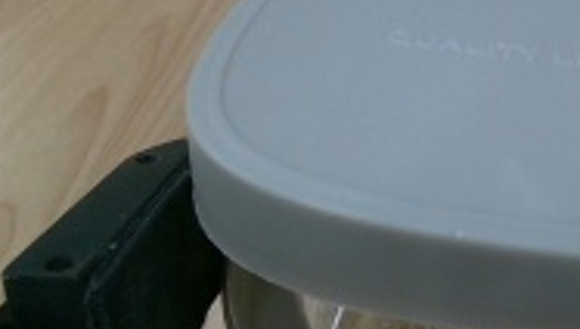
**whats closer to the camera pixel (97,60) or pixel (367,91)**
pixel (367,91)

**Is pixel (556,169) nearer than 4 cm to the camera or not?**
No

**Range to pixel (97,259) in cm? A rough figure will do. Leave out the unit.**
8

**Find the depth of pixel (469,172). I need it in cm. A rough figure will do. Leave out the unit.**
7

